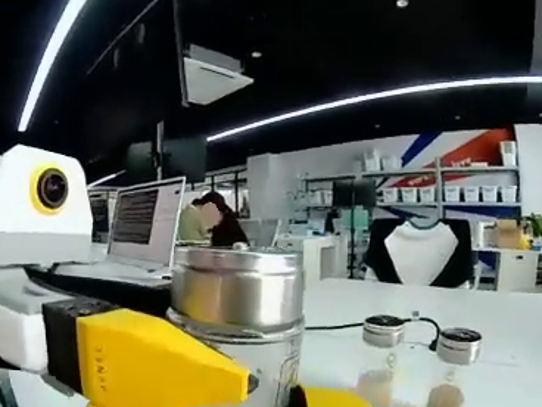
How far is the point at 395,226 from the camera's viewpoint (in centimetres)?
125.9

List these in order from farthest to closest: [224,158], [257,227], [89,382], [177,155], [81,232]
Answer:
1. [224,158]
2. [257,227]
3. [177,155]
4. [81,232]
5. [89,382]

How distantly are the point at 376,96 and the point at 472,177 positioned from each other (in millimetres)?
2013

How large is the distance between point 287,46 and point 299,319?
341.6 centimetres

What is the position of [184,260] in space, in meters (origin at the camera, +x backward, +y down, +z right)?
(-0.086, 0.016, -0.025)

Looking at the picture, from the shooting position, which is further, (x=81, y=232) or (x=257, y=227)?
(x=257, y=227)

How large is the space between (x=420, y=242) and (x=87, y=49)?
10.653 feet

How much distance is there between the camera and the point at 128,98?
2.433 ft

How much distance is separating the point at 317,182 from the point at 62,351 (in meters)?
5.784

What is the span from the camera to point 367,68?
3424 mm

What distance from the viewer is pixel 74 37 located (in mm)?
2232

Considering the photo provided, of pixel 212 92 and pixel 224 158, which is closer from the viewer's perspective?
pixel 212 92

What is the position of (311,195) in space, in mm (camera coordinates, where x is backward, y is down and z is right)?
(-5799, -160, 759)

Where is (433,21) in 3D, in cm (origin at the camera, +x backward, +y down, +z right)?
(-228.9, -176.4, 159.0)

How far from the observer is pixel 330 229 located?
5088 mm

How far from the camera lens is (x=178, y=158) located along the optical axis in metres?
2.048

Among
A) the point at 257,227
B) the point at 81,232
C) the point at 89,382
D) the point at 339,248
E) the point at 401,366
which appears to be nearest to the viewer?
the point at 89,382

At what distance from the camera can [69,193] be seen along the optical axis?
5.60 inches

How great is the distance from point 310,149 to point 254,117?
164.5 cm

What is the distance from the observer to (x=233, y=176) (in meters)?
6.497

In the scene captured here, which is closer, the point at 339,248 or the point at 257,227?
the point at 257,227

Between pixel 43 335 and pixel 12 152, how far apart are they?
0.323ft

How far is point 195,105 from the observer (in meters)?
4.227
